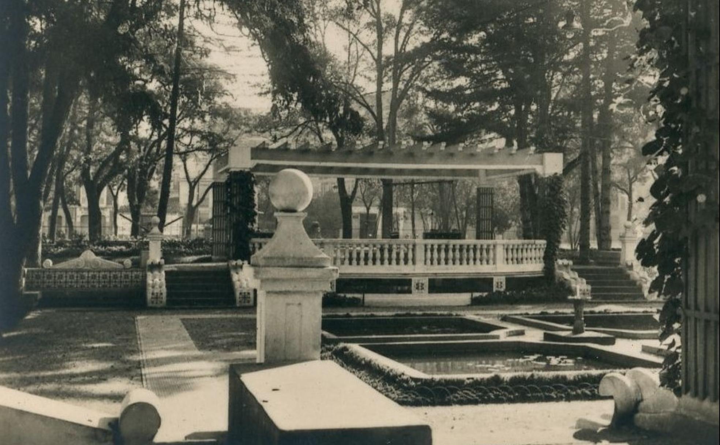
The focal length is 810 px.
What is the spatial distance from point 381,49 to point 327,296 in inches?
666

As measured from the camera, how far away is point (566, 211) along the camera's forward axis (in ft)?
80.1

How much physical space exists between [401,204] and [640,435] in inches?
1993

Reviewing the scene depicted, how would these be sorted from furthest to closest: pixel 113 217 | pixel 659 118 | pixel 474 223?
pixel 474 223 → pixel 113 217 → pixel 659 118

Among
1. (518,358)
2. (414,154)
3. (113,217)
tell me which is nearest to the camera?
(518,358)

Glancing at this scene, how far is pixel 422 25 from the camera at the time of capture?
34469 millimetres

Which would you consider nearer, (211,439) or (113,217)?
(211,439)

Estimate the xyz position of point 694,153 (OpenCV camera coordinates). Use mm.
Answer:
(1862, -381, 4484)

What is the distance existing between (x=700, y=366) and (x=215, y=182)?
22.0 meters

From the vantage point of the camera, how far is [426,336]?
1280 cm

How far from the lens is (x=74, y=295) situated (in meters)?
20.9

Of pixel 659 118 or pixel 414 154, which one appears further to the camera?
pixel 414 154

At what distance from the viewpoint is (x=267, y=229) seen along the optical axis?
152 feet

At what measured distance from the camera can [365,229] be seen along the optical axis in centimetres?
4500

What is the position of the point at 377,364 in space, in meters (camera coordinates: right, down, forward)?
(0.23, 1.81, 10.28)

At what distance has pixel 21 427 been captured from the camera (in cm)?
525

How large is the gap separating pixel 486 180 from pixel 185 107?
52.3 feet

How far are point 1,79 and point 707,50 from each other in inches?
555

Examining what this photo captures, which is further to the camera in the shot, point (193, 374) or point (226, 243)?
point (226, 243)

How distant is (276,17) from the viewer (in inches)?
690

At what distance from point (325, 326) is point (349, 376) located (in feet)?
30.2

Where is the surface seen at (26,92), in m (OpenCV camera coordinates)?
(-6.64, -2.60, 16.08)

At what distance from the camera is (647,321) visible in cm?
1744
